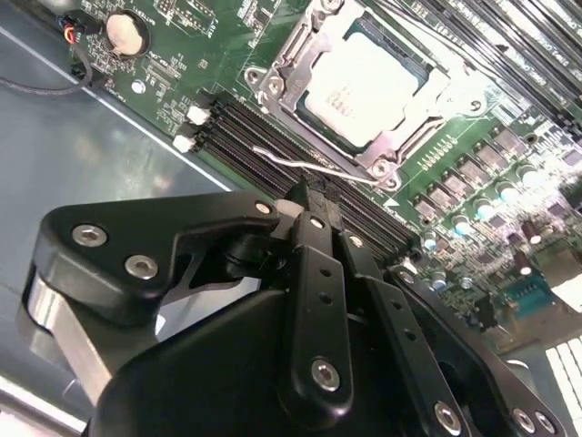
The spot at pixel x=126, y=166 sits 8.8 inches from the camera.
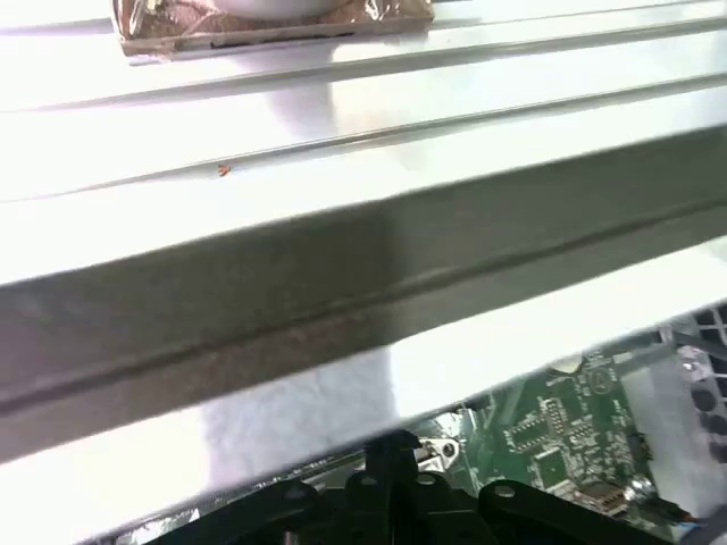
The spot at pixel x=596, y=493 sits 7.8 inches from the camera.
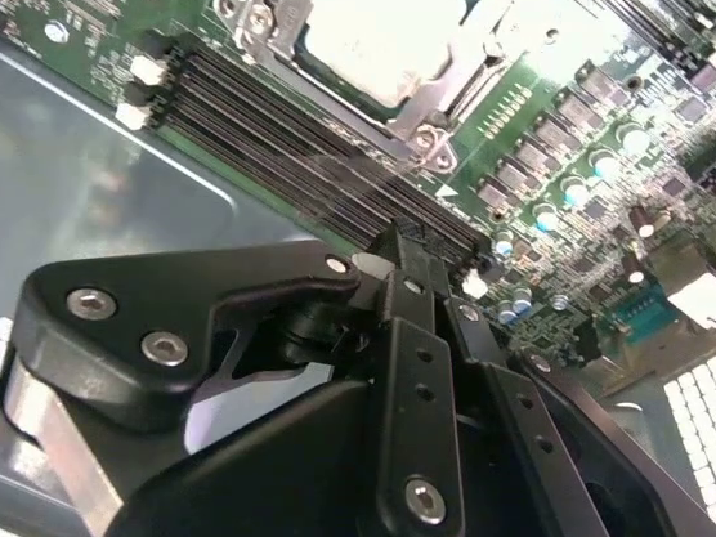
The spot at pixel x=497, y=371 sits 3.8 inches from the camera.
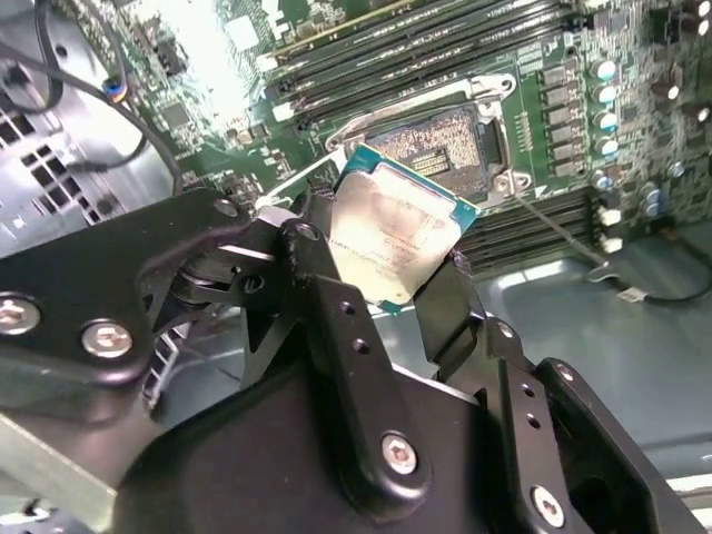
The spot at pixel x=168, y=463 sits 2.1 inches from the camera.
